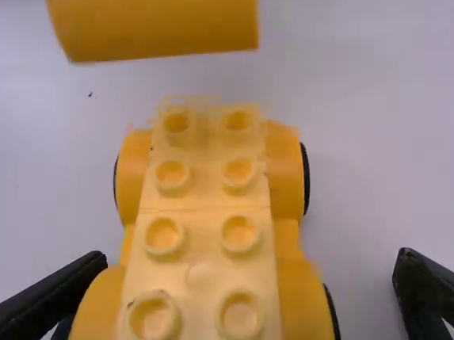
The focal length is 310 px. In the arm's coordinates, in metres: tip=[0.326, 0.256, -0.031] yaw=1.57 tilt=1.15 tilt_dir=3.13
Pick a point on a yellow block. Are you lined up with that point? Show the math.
Yellow block: at (116, 9)
Where the gripper would land if it went straight down: (250, 267)
Offset right in the image ≈ -0.022 m
Offset up in the image ≈ 0.014 m
Image right, in the arm's axes = (cos(yaw), sin(yaw)) = (cos(1.57), sin(1.57)) = (0.001, 1.000)
Image up, in the arm's axes = (-sin(yaw), cos(yaw)) = (-1.000, 0.001)
Move = offset right × image right + offset up × image up = -0.022 × (0.001, 1.000) + 0.014 × (-1.000, 0.001) = (-0.014, -0.022) m
Goal = tip + move = (0.326, 0.256) + (-0.014, -0.022) = (0.312, 0.234) m
Distance to move = √((-0.014)² + (-0.022)²) = 0.026 m
Lined up (within 0.02 m)? 0.026 ≥ 0.02, so no
